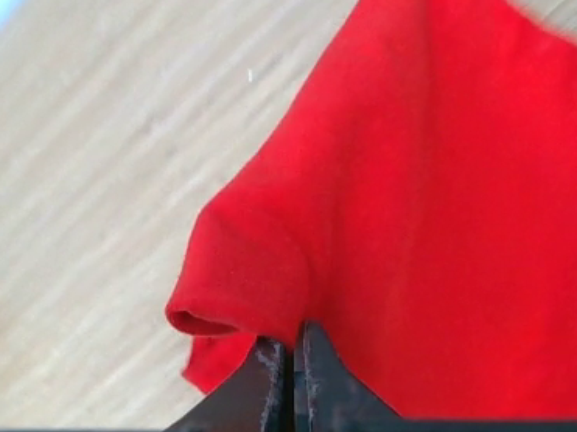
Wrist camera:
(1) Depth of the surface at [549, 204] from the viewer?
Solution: 26.2 cm.
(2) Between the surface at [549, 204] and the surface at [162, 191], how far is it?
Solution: 22.4 cm.
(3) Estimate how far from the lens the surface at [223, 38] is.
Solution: 37.8 cm.
